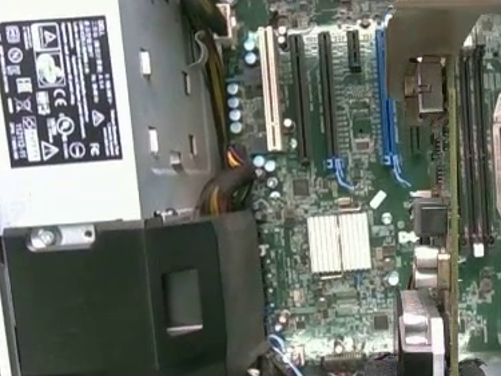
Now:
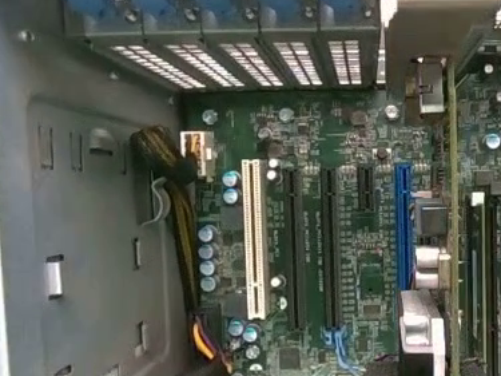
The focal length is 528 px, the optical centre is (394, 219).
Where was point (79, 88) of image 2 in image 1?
out of view
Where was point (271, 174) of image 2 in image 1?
[281, 39]
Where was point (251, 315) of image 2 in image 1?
[270, 147]
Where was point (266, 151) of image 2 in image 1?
[276, 24]
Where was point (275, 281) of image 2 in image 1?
[288, 122]
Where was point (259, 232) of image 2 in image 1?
[274, 83]
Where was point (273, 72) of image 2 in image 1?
out of view
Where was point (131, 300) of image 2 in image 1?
[185, 115]
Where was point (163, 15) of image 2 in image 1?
out of view
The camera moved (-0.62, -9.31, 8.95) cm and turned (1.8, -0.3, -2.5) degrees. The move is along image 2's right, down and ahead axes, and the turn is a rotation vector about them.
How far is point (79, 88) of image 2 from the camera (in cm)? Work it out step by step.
In image 1: out of view, so can't triangulate
Depth by eye ≈ 19.0 cm
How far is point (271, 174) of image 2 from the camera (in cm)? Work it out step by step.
In image 1: (281, 39)
Lens distortion: small
Without the rotation = (281, 39) rotated by (-1.8, 0.3, 2.5) degrees = (293, 53)
Shift in y = 53 - 174 = -121 px
Pixels from centre = 53 - 219 = -166 px
Depth = (focal length × move down - pixels from centre × move ahead) / shift = (528 × (-9.31) - (-166) × 8.95) / (-121) = (-4915.68 - (-1485.7)) / (-121) = -3429.98 / (-121) = 28.3 cm
